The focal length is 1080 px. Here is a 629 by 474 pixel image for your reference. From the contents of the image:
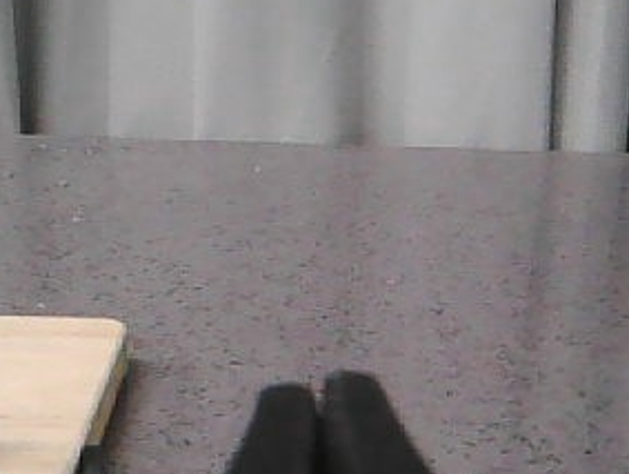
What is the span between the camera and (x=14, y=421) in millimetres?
325

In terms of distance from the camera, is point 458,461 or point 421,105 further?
point 421,105

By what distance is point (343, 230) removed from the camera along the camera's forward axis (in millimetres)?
547

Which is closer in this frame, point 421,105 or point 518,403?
point 518,403

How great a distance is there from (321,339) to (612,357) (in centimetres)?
11.2

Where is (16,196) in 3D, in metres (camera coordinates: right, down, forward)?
(-0.158, -0.021, 0.580)

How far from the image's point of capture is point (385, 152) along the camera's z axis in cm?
68.9

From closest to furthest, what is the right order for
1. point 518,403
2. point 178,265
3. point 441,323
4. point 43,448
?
point 43,448 → point 518,403 → point 441,323 → point 178,265

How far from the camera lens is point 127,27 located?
71.2 centimetres

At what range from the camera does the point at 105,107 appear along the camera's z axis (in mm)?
733

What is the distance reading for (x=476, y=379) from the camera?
400 millimetres

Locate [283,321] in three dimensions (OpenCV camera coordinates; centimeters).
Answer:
(-1.3, 3.4, 44.1)

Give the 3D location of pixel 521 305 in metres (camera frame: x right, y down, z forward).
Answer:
(0.087, 0.029, 0.463)

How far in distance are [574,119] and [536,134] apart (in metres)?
0.027

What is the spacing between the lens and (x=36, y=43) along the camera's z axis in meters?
0.708

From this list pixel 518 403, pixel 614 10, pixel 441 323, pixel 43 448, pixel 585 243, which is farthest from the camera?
pixel 614 10

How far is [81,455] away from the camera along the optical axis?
314 millimetres

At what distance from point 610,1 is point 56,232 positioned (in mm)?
372

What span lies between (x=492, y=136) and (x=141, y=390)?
1.258 ft

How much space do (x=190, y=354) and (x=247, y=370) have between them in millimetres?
25

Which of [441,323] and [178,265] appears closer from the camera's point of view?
[441,323]

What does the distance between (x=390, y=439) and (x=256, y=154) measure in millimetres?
580

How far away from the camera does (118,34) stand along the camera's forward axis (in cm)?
71.6
